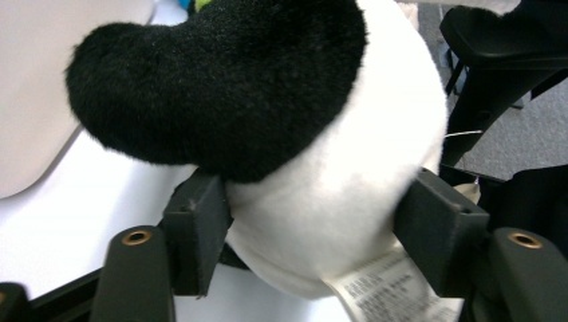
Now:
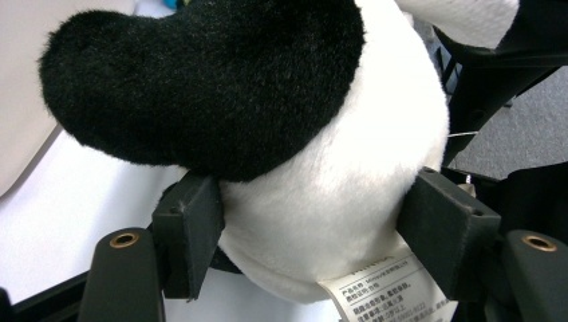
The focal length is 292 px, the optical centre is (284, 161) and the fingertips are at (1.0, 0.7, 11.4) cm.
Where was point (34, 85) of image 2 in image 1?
[61, 93]
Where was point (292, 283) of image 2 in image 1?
[298, 280]
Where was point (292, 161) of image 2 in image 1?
[299, 158]
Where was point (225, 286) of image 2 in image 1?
[233, 283]
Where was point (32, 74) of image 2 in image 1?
[58, 80]
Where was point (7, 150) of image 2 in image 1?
[32, 148]
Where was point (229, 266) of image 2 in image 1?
[237, 263]
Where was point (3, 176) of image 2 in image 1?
[26, 173]
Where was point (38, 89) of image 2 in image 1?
[65, 97]
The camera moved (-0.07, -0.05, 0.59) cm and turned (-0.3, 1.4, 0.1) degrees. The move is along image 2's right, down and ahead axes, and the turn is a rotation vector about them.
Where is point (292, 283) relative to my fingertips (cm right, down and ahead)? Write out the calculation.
Same point in image 1: (298, 280)
Lens distortion: small
Corrected for the turn = (298, 280) rotated by (0.3, -1.4, -0.1) degrees = (291, 278)
Shift in y = 278 − 283 = -5 px, too small to triangulate
Depth ≈ 9.9 cm
Right of the camera = (x − centre x) × depth ÷ focal length = (292 − 284) × 9.9 ÷ 292 = 0.3 cm
Down from the camera = (y − centre y) × depth ÷ focal length = (283 − 161) × 9.9 ÷ 292 = 4.1 cm
From the fingertips = (right, down, depth) − fingertips = (0.3, 4.1, 9.9) − (1.0, 0.7, 11.4) = (-0.7, 3.4, -1.5) cm
If I closed now, would that point be between the fingertips? no
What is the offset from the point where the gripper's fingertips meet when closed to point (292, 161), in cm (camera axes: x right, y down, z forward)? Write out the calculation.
Same point in image 1: (299, 158)
Lens distortion: small
Corrected for the turn = (299, 158) rotated by (0.3, -1.4, -0.1) degrees = (292, 156)
Shift in y = 156 − 161 = -5 px, too small to triangulate
Depth ≈ 9.7 cm
Right of the camera = (x − centre x) × depth ÷ focal length = (292 − 284) × 9.7 ÷ 292 = 0.3 cm
Down from the camera = (y − centre y) × depth ÷ focal length = (161 − 161) × 9.7 ÷ 292 = 0.0 cm
From the fingertips = (right, down, depth) − fingertips = (0.3, 0.0, 9.7) − (1.0, 0.7, 11.4) = (-0.7, -0.7, -1.7) cm
If I closed now, would that point be between the fingertips? maybe
